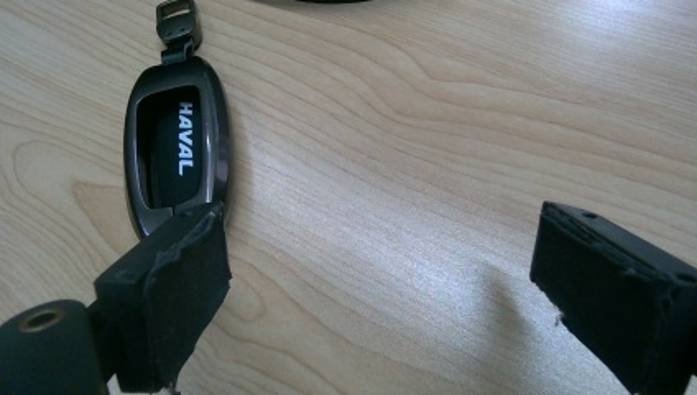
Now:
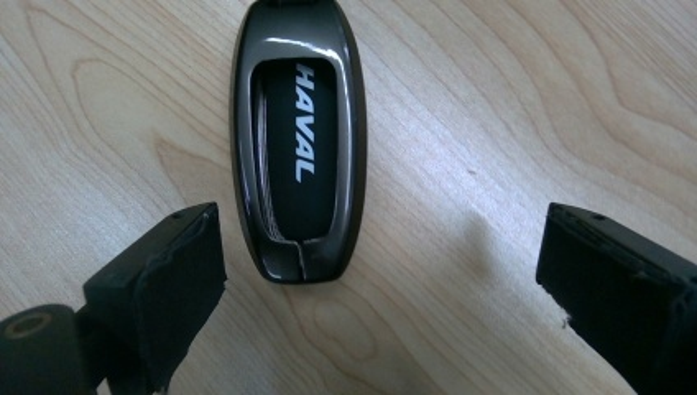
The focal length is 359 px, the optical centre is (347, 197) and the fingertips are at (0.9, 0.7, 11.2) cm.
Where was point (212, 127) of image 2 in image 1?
[119, 163]
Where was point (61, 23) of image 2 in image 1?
[11, 125]
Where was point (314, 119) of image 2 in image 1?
[192, 131]
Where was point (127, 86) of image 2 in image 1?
[55, 152]
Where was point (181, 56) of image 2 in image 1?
[100, 125]
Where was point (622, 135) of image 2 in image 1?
[439, 96]
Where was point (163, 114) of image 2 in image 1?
[81, 164]
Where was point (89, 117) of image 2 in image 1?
[20, 180]
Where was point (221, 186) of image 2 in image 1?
[122, 203]
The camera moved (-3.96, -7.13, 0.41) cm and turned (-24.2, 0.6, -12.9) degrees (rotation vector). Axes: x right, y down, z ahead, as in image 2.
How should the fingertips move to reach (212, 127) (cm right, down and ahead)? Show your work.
Same point in image 1: (119, 163)
Lens distortion: small
With the camera's turn undone = (119, 163) rotated by (24.2, -0.6, 12.9) degrees = (106, -72)
Parallax in y = -72 - 127 = -199 px
Pixels from centre = -72 - 197 = -269 px
Depth = (focal length · move down - pixels from centre · move ahead) / parallax = (359 · (-7.13) - (-269) · 0.41) / (-199) = (-2559.67 - (-110.29)) / (-199) = -2449.38 / (-199) = 12.3 cm
Right of the camera = (x - centre x) · depth / focal length = (212 - 347) · 12.3 / 359 = -4.6 cm
Down from the camera = (y - centre y) · depth / focal length = (127 - 197) · 12.3 / 359 = -2.4 cm
Offset = (right, down, depth) - fingertips = (-4.6, -2.4, 12.3) - (0.9, 0.7, 11.2) = (-5.5, -3.1, 1.1) cm
Between the fingers? no
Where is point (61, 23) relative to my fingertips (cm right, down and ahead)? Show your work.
Same point in image 1: (11, 125)
Lens distortion: small
With the camera's turn undone = (11, 125) rotated by (24.2, -0.6, 12.9) degrees = (-37, -166)
Parallax in y = -166 - 23 = -189 px
Pixels from centre = -166 - 197 = -363 px
Depth = (focal length · move down - pixels from centre · move ahead) / parallax = (359 · (-7.13) - (-363) · 0.41) / (-189) = (-2559.67 - (-148.83)) / (-189) = -2410.84 / (-189) = 12.8 cm
Right of the camera = (x - centre x) · depth / focal length = (61 - 347) · 12.8 / 359 = -10.2 cm
Down from the camera = (y - centre y) · depth / focal length = (23 - 197) · 12.8 / 359 = -6.2 cm
Offset = (right, down, depth) - fingertips = (-10.2, -6.2, 12.8) - (0.9, 0.7, 11.2) = (-11.1, -6.9, 1.6) cm
Between the fingers? no
